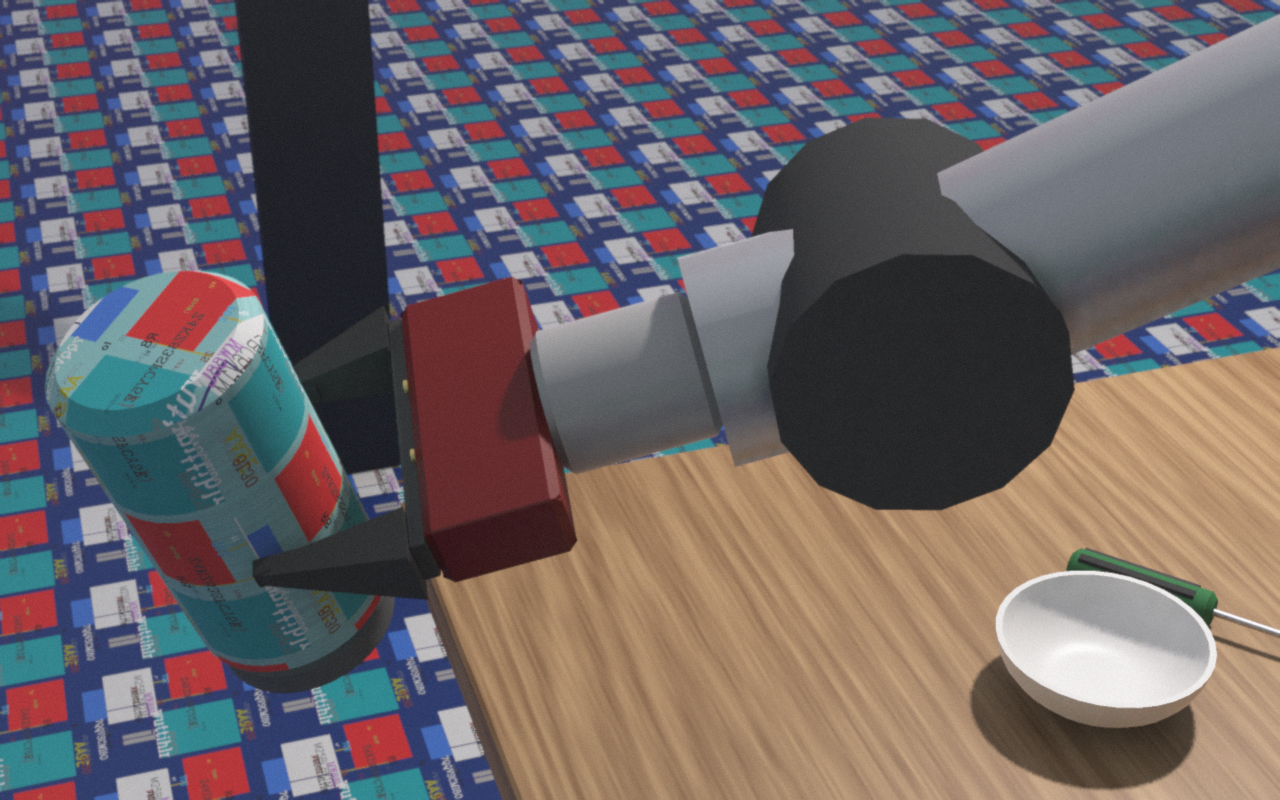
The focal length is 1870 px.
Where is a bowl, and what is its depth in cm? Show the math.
Pixel: (1104, 648)
Edges: (996, 622), (1209, 676)
Span in the image = √((1209 - 996)² + (676 - 622)²) = 220 px
True span ≈ 10.1 cm
Distance = focal length · true span / span in the image = 1870 · 10.1 / 220 = 85.8 cm
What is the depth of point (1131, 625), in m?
0.924
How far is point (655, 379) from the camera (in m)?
0.622
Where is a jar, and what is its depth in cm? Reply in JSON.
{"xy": [216, 469], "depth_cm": 59.6}
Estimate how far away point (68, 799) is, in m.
1.834
